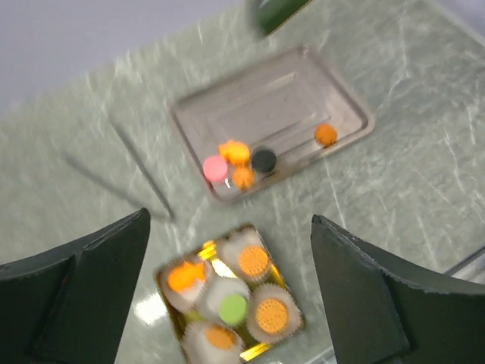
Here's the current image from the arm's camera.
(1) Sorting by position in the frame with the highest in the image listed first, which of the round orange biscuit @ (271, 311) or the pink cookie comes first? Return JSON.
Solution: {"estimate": "the pink cookie"}
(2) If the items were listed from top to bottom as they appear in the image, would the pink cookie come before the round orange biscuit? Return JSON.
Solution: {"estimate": "yes"}
